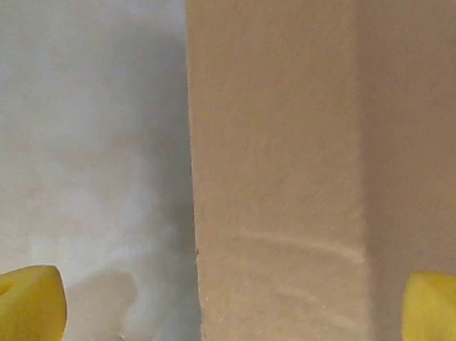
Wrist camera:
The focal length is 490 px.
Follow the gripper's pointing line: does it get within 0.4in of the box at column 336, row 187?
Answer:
No.
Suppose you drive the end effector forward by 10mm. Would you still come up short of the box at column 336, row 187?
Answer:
Yes.
